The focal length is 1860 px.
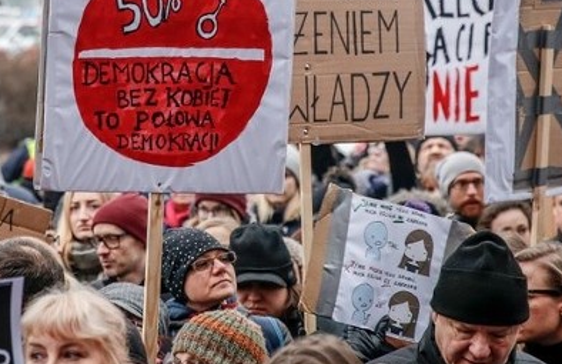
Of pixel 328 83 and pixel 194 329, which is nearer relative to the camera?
pixel 194 329

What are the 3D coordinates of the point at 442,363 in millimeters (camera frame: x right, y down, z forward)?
(463, 518, 5399)

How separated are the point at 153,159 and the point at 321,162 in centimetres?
556

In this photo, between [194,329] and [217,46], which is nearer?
[194,329]

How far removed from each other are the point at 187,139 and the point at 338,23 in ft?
4.56

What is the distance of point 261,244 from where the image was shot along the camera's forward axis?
6776 mm

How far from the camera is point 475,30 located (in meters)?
9.10

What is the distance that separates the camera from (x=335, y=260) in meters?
6.57

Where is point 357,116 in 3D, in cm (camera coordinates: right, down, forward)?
(30, -25, 724)

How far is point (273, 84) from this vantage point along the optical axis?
6241mm

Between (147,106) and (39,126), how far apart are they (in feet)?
1.38

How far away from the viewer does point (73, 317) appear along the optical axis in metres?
4.60

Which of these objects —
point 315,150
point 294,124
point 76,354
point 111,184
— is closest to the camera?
point 76,354

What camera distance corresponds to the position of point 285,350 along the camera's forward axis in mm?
4131

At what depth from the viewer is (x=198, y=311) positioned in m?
6.53

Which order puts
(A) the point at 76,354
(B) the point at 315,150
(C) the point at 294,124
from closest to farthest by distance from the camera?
(A) the point at 76,354 < (C) the point at 294,124 < (B) the point at 315,150

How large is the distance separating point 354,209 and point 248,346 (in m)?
1.61

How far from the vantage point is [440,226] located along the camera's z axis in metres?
6.56

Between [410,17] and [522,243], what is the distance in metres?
1.12

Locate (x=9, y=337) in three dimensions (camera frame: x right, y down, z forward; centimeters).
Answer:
(-64, 36, 434)

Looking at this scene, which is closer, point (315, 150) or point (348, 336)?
point (348, 336)

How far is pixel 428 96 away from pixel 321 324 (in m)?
2.71

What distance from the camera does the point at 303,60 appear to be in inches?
285
